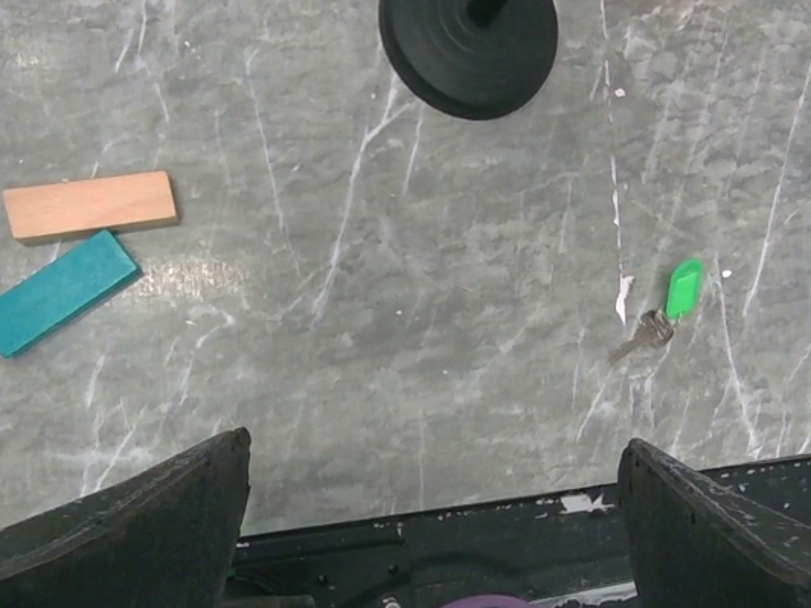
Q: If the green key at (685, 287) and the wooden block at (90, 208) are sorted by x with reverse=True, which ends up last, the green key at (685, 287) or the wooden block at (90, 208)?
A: the wooden block
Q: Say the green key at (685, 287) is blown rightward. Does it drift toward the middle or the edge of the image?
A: the edge
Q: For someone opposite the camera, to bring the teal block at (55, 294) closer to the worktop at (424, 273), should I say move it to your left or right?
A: left
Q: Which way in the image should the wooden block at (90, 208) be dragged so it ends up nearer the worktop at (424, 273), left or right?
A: right
